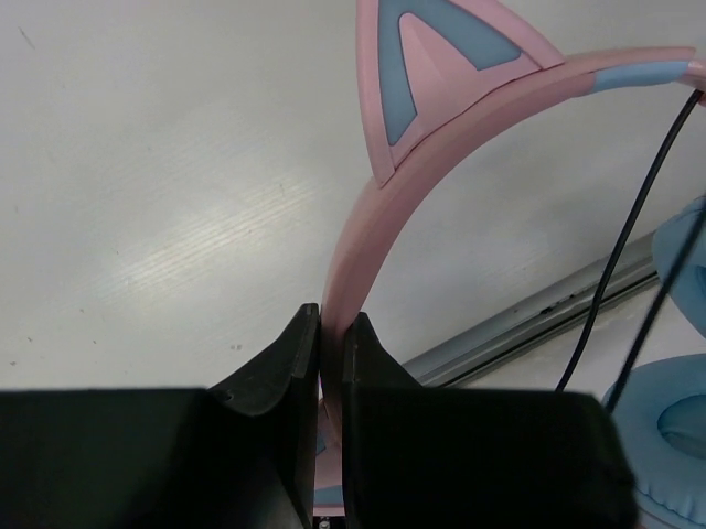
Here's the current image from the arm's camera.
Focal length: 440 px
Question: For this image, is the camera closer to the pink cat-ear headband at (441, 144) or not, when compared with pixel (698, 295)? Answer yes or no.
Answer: Yes

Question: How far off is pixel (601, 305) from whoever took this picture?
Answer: About 39.1 cm

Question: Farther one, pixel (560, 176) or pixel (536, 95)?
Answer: Pixel (560, 176)

